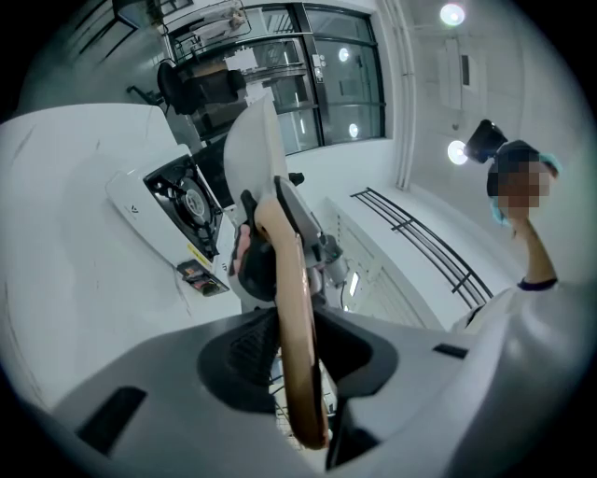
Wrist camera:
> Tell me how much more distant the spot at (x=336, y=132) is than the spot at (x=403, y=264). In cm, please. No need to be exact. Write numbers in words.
ninety-six centimetres
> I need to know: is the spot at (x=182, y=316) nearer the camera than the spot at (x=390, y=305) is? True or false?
true
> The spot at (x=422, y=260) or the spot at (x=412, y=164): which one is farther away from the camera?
the spot at (x=412, y=164)
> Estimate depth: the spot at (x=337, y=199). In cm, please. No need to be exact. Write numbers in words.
three hundred twenty-three centimetres
